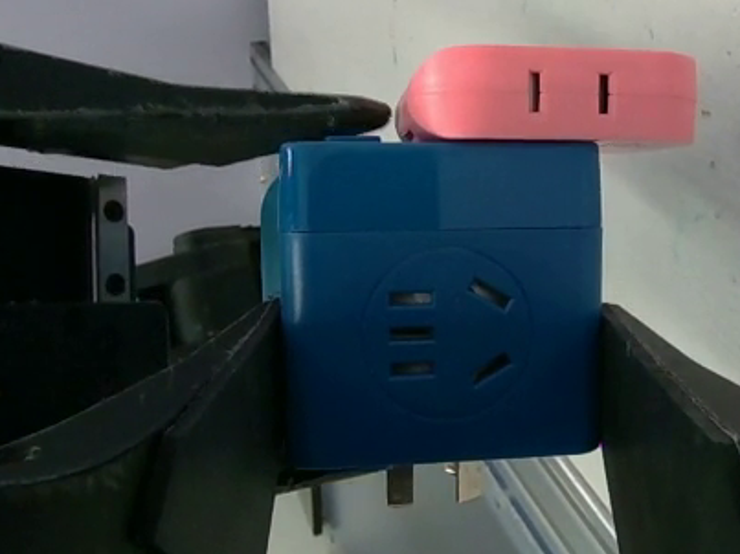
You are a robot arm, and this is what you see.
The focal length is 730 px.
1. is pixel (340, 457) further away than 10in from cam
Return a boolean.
False
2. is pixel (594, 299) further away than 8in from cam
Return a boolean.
False
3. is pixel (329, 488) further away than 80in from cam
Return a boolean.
False
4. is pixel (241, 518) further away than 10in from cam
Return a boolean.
False
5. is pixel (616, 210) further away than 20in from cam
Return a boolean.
False
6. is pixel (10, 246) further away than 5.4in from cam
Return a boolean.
True
